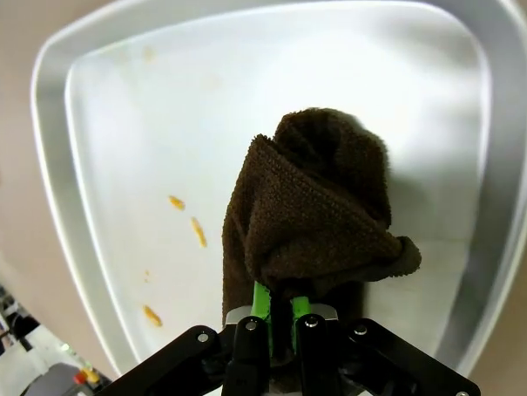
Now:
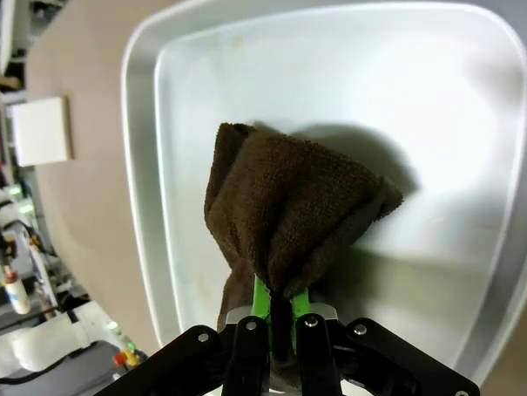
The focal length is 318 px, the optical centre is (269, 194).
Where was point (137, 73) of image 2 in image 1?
[46, 94]
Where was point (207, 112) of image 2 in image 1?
[123, 133]
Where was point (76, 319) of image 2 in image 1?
[30, 347]
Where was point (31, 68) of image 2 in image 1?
out of view
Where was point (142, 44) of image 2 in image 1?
[49, 62]
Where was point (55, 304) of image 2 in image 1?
[7, 328]
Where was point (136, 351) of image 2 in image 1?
[94, 370]
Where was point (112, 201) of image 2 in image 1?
[41, 227]
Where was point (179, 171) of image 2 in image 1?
[103, 196]
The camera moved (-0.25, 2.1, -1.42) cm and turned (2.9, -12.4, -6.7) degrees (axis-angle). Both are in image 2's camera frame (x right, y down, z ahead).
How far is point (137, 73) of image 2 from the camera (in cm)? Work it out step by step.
Same point in image 1: (46, 94)
Lens distortion: too large to triangulate
Depth by eye ≈ 24.1 cm
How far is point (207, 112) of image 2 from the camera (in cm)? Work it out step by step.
Same point in image 1: (123, 133)
Lens distortion: too large to triangulate
Depth by eye ≈ 22.1 cm
